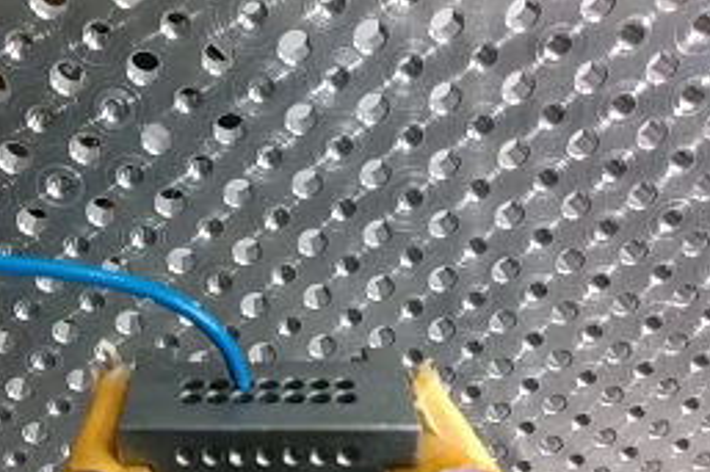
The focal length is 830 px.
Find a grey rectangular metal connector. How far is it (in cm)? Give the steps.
Location: (319, 429)
Edges: (122, 422), (418, 422)
Span in pixels = 418 − 122 = 296 px
Actual span ≈ 4.0 cm
Distance from the camera = focal length × actual span / span in pixels = 830 × 4.0 / 296 = 11.2 cm
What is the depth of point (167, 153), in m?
0.233
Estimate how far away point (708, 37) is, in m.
0.227
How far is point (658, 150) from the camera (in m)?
0.245
